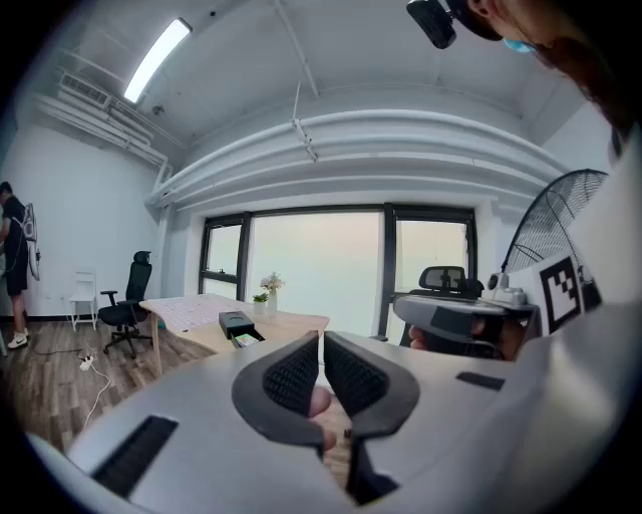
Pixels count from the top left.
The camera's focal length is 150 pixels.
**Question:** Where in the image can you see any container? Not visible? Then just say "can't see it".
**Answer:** x=238, y=324

